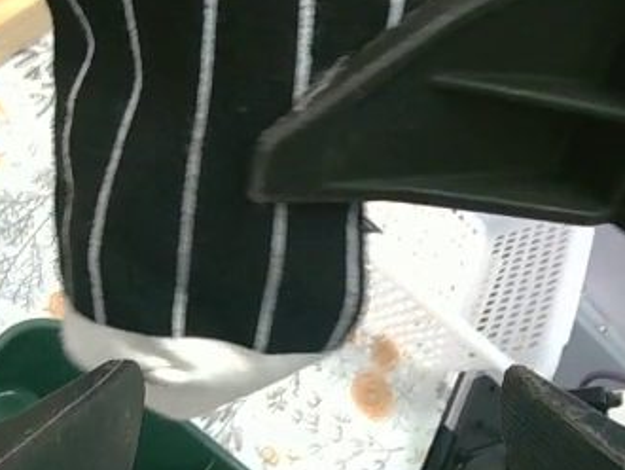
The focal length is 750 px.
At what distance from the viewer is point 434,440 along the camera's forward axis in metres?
0.583

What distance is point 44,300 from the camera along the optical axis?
45.9cm

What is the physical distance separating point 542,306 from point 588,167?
0.454 m

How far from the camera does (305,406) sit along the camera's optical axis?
1.738 ft

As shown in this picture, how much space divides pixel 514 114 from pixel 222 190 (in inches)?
2.33

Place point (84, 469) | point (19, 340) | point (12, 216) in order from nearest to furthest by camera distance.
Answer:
point (84, 469) → point (19, 340) → point (12, 216)

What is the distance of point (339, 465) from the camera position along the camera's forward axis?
0.523 meters

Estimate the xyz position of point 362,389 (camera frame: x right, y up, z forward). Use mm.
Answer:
(39, -119, 566)

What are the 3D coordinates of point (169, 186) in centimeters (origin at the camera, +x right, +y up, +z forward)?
(-2.4, 0.8, 12.9)

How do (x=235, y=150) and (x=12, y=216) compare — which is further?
(x=12, y=216)

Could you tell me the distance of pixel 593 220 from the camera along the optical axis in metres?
0.157

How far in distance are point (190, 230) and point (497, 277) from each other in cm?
56.7

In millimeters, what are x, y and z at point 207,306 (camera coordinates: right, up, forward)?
(-19, -13, 136)

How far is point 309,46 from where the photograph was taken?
12.5 cm

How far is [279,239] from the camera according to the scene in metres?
0.134

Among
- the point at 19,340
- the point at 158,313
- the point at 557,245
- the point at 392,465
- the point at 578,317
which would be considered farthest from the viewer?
the point at 578,317

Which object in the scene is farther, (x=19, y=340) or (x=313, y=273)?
(x=19, y=340)

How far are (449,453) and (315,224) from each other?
1.582 feet

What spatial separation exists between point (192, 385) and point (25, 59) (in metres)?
0.453

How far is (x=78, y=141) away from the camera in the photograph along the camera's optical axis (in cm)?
13.0

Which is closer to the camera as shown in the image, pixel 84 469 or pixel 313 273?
pixel 84 469

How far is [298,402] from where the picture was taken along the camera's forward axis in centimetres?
52.8

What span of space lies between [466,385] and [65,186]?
20.95 inches
